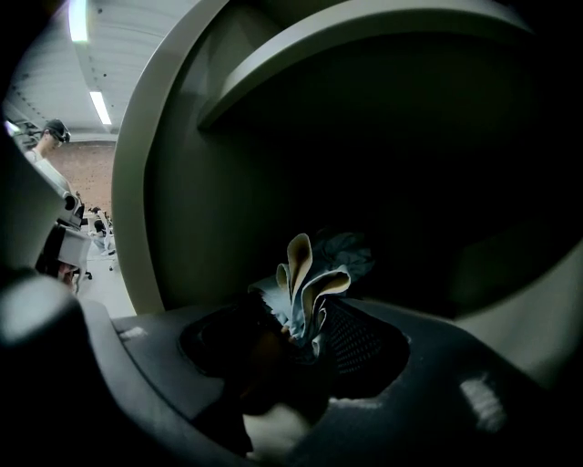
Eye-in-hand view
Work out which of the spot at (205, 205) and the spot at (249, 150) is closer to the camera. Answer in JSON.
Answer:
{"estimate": "spot at (205, 205)"}
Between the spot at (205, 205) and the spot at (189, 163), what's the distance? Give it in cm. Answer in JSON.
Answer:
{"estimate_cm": 4.3}
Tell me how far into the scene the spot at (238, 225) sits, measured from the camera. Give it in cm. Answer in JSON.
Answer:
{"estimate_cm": 15.1}
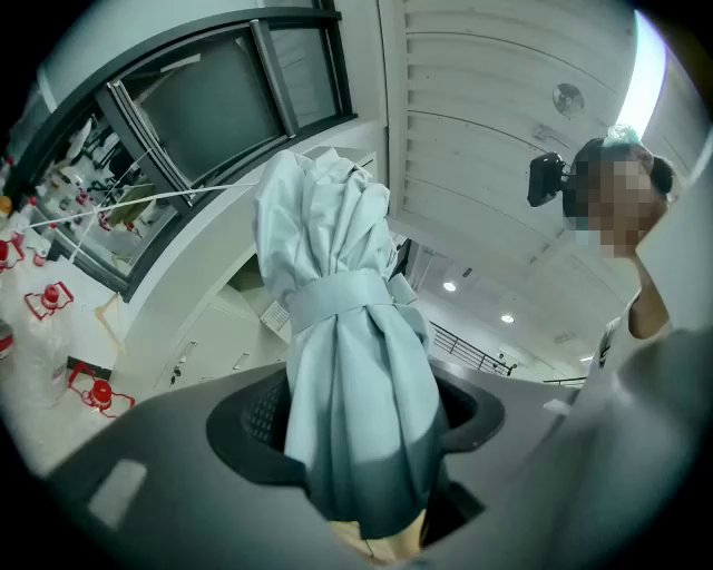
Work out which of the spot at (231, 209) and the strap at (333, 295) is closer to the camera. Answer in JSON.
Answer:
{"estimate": "strap at (333, 295)"}
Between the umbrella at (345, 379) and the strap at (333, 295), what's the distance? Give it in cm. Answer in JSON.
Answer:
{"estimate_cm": 4.6}
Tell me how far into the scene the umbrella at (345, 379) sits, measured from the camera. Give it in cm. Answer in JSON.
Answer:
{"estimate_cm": 7.4}
